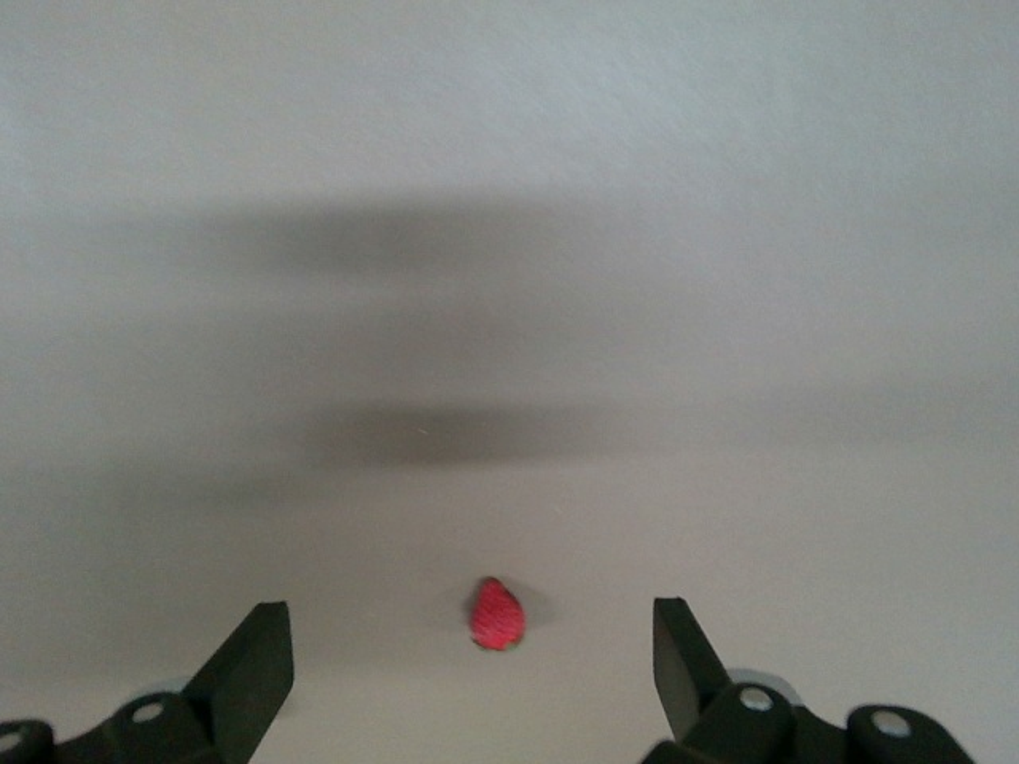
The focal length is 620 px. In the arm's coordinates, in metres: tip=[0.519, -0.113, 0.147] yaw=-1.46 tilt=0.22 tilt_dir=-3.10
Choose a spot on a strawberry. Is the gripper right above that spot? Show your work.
Strawberry: pixel (494, 615)
Going straight down, the gripper lands at: (492, 403)
Offset right in the image: about -0.001 m
Offset up in the image: about -0.120 m
Image right, in the arm's axes = (cos(yaw), sin(yaw)) = (cos(-1.46), sin(-1.46)) = (0.111, -0.994)
Image up, in the arm's axes = (-sin(yaw), cos(yaw)) = (0.994, 0.111)
Move = offset right * image right + offset up * image up = -0.001 * (0.111, -0.994) + (-0.120) * (0.994, 0.111) = (-0.119, -0.012) m
Target = tip + move = (0.519, -0.113) + (-0.119, -0.012) = (0.400, -0.125) m
Distance to move = sqrt((-0.119)^2 + (-0.012)^2) = 0.120 m
Lined up (within 0.02 m)? 0.120 >= 0.02, so no
